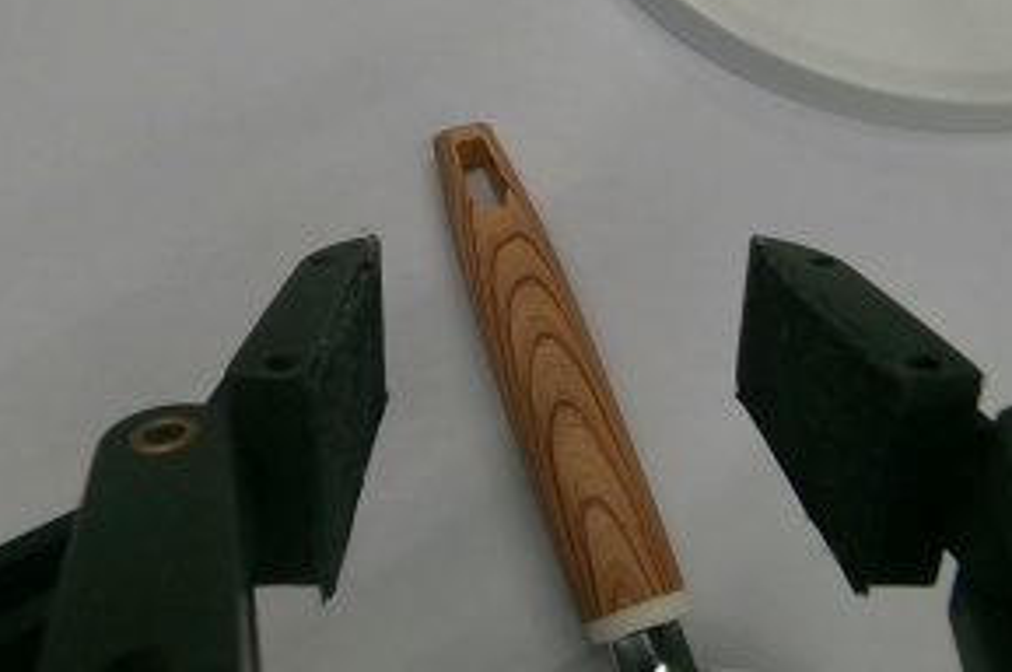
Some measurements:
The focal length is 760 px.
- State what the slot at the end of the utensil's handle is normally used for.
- It is normally used to hang the utensil on a hook.
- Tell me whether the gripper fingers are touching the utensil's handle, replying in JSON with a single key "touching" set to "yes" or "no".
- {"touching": "no"}
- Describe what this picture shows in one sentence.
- A utensil with a wood-grain handle lies on a white surface between two dark gripper fingers, with part of a round white object at the top right.
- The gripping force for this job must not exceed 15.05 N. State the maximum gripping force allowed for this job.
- 15.05 N
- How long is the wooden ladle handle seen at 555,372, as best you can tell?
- 11.6 cm.
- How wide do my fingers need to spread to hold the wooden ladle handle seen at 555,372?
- 2.1 cm.
